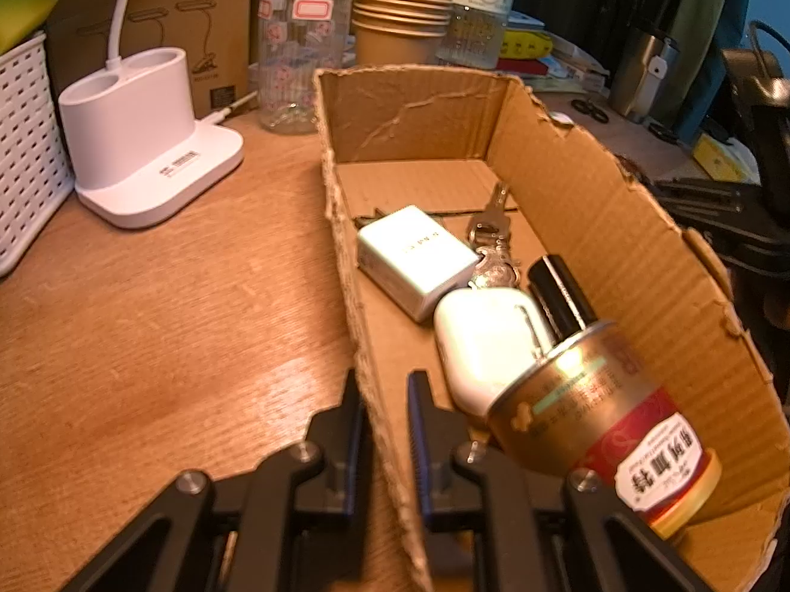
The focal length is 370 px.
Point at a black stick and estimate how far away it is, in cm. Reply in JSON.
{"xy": [560, 294], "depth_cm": 14.3}
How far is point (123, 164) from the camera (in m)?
0.167
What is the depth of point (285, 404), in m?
0.125
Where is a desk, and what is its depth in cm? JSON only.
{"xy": [147, 324], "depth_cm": 13.5}
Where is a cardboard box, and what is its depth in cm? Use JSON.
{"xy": [614, 216], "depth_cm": 14.1}
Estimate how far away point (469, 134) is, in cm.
22.2
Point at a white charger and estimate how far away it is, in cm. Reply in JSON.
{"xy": [417, 261], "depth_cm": 14.6}
